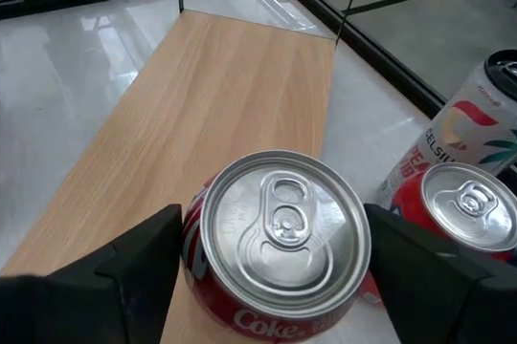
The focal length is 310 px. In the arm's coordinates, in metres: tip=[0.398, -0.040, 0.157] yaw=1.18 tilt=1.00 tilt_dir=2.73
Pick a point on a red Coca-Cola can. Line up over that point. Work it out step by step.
Red Coca-Cola can: at (453, 200)
Where the gripper would land: (276, 225)
Error right in the picture ≈ 0.104 m
Error up in the picture ≈ 0.037 m
Picture right, in the arm's axes = (cos(yaw), sin(yaw)) = (cos(1.18), sin(1.18)) = (0.381, 0.925)
Picture up, in the arm's axes = (-sin(yaw), cos(yaw)) = (-0.925, 0.381)
Move = error right × picture right + error up × picture up = 0.104 × (0.381, 0.925) + 0.037 × (-0.925, 0.381) = (0.005, 0.110) m
Goal = tip + move = (0.398, -0.040) + (0.005, 0.110) = (0.403, 0.070) m
Length of the move = √(0.005² + 0.110²) = 0.110 m
Lined up to begin with (within 0.02 m)? 0.110 ≥ 0.02, so no
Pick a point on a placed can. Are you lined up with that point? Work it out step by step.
Placed can: at (277, 249)
Where the gripper would land: (276, 225)
Error right in the picture ≈ -0.002 m
Error up in the picture ≈ -0.016 m
Picture right, in the arm's axes = (cos(yaw), sin(yaw)) = (cos(1.18), sin(1.18)) = (0.381, 0.925)
Picture up, in the arm's axes = (-sin(yaw), cos(yaw)) = (-0.925, 0.381)
Move = error right × picture right + error up × picture up = -0.002 × (0.381, 0.925) + (-0.016) × (-0.925, 0.381) = (0.014, -0.008) m
Goal = tip + move = (0.398, -0.040) + (0.014, -0.008) = (0.412, -0.048) m
Length of the move = √(0.014² + (-0.008)²) = 0.016 m
Lined up (within 0.02 m)? 0.016 < 0.02, so yes
